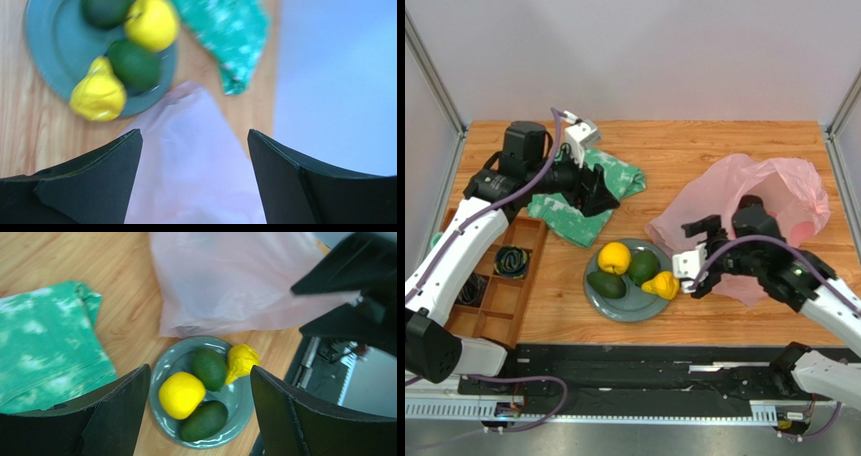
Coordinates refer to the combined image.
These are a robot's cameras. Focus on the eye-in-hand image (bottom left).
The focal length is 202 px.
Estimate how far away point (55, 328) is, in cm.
34.4
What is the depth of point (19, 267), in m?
0.38
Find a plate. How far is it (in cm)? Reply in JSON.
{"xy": [160, 367], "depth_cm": 39.1}
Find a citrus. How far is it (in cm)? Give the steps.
Pixel: (182, 394)
Edge pixels: (165, 411), (195, 377)
Apparent size = sqrt((195 - 165)^2 + (411 - 377)^2) = 45 px
Physical size: about 7.5 cm
Distance from the camera = focal length * physical size / apparent size = 202 * 7.5 / 45 = 33.7 cm
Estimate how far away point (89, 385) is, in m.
0.34
